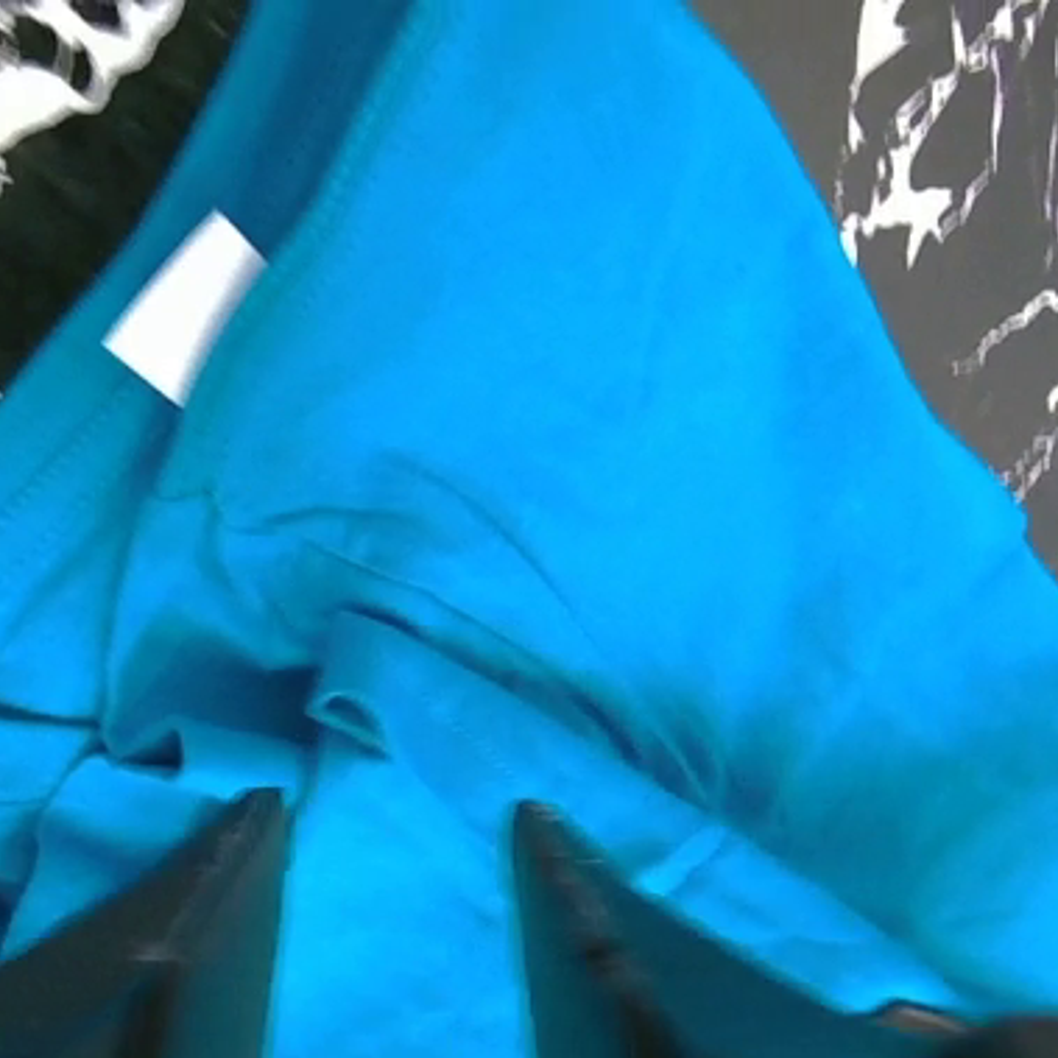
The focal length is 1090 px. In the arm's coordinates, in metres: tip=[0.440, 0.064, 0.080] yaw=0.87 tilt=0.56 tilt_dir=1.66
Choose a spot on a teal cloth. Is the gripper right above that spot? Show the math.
Teal cloth: pixel (554, 489)
Spot straight below the gripper: (273, 650)
Gap right in the image: about 0.057 m
Gap up in the image: about 0.022 m
Image right, in the arm's axes = (cos(yaw), sin(yaw)) = (cos(0.87), sin(0.87)) = (0.645, 0.764)
Image up, in the arm's axes = (-sin(yaw), cos(yaw)) = (-0.764, 0.645)
Move = gap right * image right + gap up * image up = 0.057 * (0.645, 0.764) + 0.022 * (-0.764, 0.645) = (0.020, 0.058) m
Goal = tip + move = (0.440, 0.064) + (0.020, 0.058) = (0.460, 0.122) m
Length of the move = sqrt(0.020^2 + 0.058^2) = 0.061 m
Lined up (within 0.02 m)? 0.061 >= 0.02, so no
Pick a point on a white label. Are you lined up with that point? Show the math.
White label: pixel (174, 319)
Spot straight below the gripper: (273, 650)
Gap right in the image: about -0.013 m
Gap up in the image: about 0.059 m
Image right, in the arm's axes = (cos(yaw), sin(yaw)) = (cos(0.87), sin(0.87)) = (0.645, 0.764)
Image up, in the arm's axes = (-sin(yaw), cos(yaw)) = (-0.764, 0.645)
Move = gap right * image right + gap up * image up = -0.013 * (0.645, 0.764) + 0.059 * (-0.764, 0.645) = (-0.053, 0.028) m
Goal = tip + move = (0.440, 0.064) + (-0.053, 0.028) = (0.387, 0.092) m
Length of the move = sqrt((-0.053)^2 + 0.028^2) = 0.060 m
Lined up (within 0.02 m)? 0.060 >= 0.02, so no
